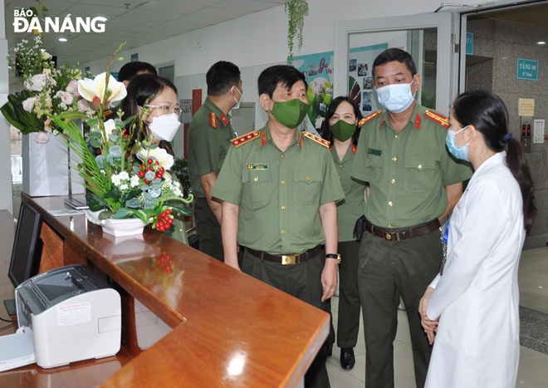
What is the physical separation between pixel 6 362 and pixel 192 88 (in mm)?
7262

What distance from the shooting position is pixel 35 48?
2.71 metres

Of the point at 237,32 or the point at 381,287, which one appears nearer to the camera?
the point at 381,287

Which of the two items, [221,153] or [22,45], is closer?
[22,45]

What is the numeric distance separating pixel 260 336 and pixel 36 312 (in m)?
0.74

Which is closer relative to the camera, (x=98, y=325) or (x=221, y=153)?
(x=98, y=325)

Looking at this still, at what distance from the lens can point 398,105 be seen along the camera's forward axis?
246 cm

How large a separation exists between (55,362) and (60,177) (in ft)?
5.46

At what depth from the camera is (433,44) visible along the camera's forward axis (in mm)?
4254

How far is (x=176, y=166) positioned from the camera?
20.4ft

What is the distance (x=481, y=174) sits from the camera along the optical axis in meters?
1.86

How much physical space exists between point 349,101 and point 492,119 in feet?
4.70

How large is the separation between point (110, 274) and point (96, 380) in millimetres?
282

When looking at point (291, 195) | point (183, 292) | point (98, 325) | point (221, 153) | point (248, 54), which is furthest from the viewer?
point (248, 54)

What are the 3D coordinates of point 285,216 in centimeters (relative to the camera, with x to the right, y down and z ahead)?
(5, 10, 232)

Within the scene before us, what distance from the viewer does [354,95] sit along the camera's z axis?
15.7 feet

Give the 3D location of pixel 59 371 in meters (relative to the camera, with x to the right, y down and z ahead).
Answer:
(-0.59, 0.49, 1.49)

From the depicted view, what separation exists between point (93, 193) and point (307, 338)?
1329 mm

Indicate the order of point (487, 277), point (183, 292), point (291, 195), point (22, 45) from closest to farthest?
point (183, 292), point (487, 277), point (291, 195), point (22, 45)

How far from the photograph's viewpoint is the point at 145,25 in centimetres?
808

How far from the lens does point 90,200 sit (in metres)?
1.92

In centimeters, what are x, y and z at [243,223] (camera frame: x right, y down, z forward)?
(-13, 13, 241)

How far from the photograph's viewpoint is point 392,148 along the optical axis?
2.54 meters
